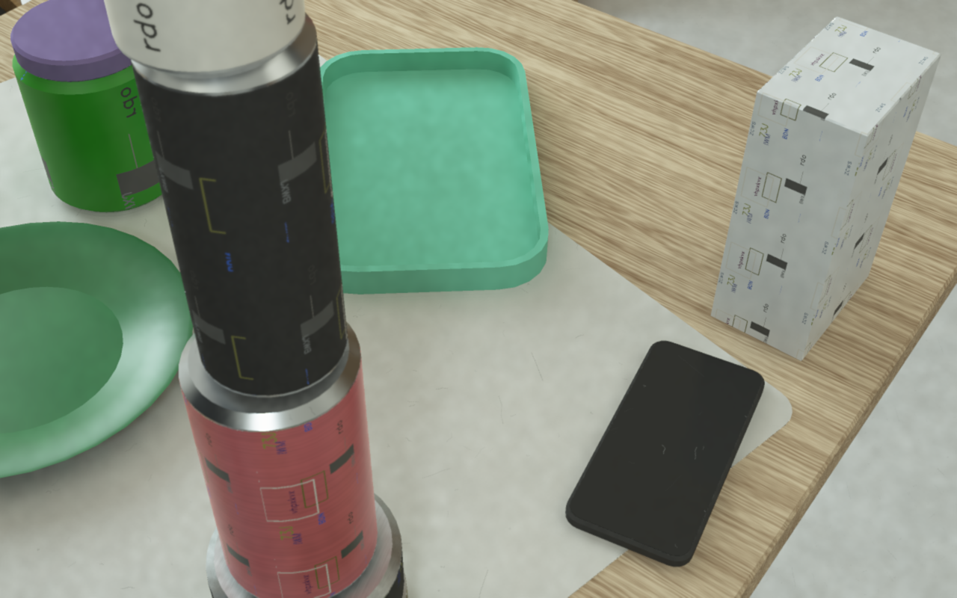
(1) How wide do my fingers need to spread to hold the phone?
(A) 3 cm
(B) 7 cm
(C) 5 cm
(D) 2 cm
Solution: B
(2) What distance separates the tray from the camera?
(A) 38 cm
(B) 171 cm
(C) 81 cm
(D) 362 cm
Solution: C
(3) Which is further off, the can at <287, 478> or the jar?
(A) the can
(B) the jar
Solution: B
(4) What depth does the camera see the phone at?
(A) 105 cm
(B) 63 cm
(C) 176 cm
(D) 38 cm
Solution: B
